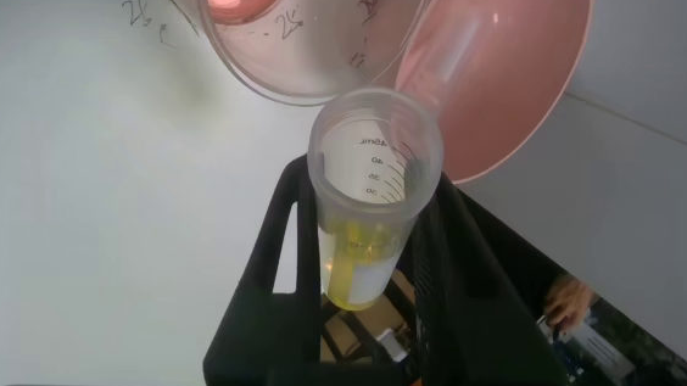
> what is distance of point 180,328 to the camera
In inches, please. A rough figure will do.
12 inches
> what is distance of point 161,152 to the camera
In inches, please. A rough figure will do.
9 inches
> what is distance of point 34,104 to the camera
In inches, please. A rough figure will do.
7 inches
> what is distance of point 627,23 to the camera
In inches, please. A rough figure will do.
12 inches
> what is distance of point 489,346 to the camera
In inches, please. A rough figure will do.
3 inches
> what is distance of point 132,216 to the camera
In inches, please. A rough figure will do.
9 inches
